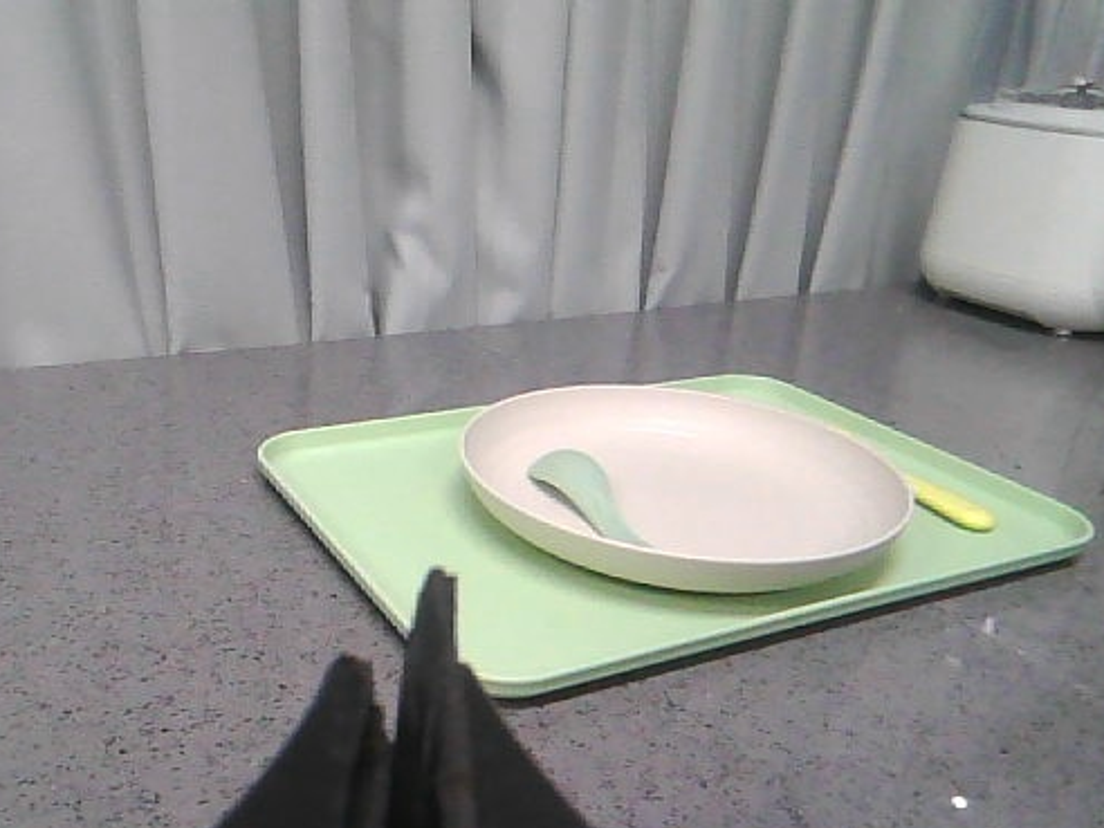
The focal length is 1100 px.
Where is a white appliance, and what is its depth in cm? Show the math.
Location: (1026, 236)
Edge pixels: (1025, 95), (1025, 317)
Size in the image = 317 - 95 = 222 px
True size ~ 18.9 cm
Depth = focal length * true size / size in the image = 1100 * 18.9 / 222 = 93.6 cm
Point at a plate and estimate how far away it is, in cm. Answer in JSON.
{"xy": [748, 499], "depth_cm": 58.4}
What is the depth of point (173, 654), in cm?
44.1
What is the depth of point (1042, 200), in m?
0.914
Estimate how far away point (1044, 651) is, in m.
0.469
